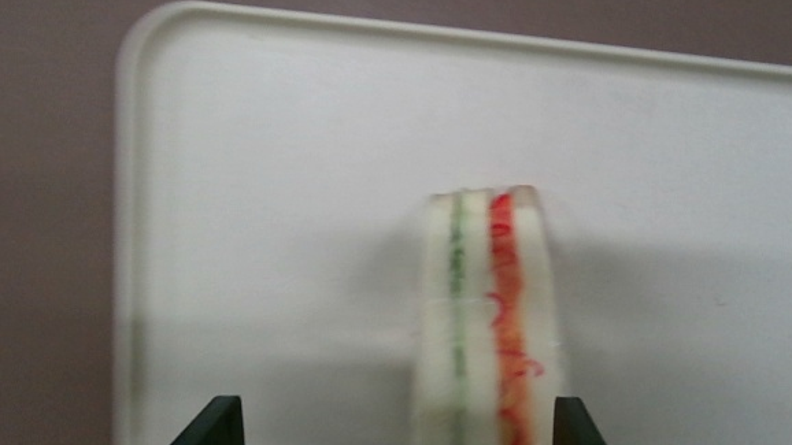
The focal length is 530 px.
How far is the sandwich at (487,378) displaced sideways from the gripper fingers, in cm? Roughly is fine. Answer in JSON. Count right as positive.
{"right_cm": 3}

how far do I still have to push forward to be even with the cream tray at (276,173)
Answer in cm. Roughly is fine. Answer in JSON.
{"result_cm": 9}

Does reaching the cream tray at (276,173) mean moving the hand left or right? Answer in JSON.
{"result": "left"}

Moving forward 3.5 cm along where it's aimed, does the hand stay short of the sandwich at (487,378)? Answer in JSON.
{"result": false}

